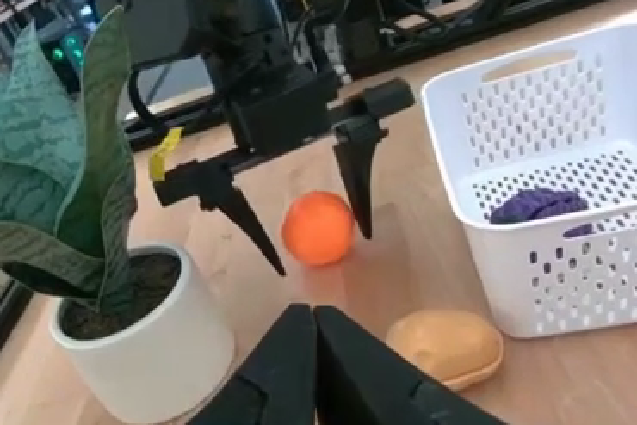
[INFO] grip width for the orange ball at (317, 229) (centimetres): 4.8
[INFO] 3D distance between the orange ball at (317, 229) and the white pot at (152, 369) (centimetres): 14.5
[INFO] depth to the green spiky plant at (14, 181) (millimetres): 285
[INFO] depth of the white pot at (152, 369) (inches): 12.8
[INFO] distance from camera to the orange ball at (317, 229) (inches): 15.2
